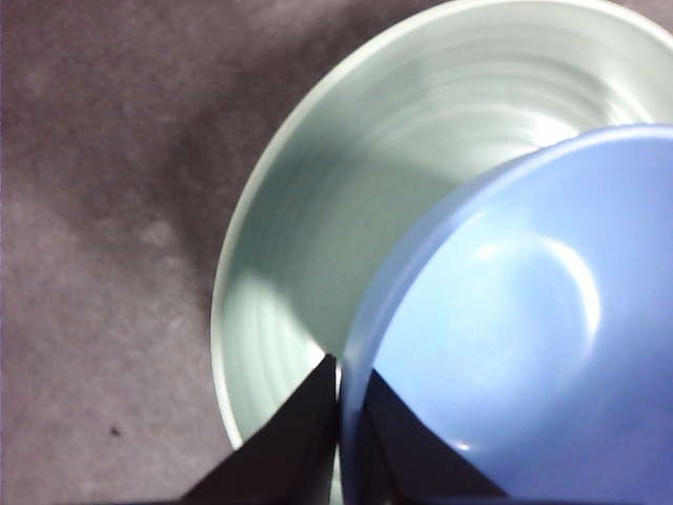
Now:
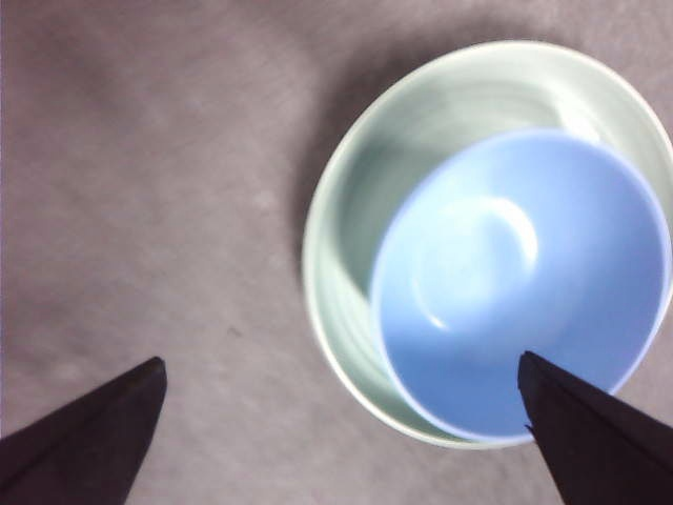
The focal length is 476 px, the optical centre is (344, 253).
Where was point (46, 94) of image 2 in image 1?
out of view
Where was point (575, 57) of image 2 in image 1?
[625, 23]
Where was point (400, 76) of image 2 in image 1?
[363, 48]
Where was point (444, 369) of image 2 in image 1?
hidden
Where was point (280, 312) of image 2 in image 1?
[188, 402]
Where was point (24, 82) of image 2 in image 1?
out of view
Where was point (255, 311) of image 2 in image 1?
[148, 403]
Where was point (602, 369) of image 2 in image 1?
[657, 481]
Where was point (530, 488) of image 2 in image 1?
out of view
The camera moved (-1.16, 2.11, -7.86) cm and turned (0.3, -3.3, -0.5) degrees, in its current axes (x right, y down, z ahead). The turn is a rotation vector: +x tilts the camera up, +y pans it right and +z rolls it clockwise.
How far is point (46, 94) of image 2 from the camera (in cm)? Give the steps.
Same point in image 1: out of view, so can't triangulate
Estimated depth ≈ 20.9 cm
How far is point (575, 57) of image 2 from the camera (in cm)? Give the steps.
Same point in image 1: (625, 23)
Lens distortion: small
Corrected for the turn = (625, 23) rotated by (-0.3, 3.3, 0.5) degrees = (665, 20)
Disparity in x = 665 - 575 = 90 px
Pixels from centre = 665 - 344 = 321 px
Depth = (focal length * move right - pixels from centre * move ahead) / disparity = (476 * (-1.16) - 321 * (-7.86)) / 90 = (-552.16 - (-2523.06)) / 90 = 1970.9 / 90 = 21.9 cm
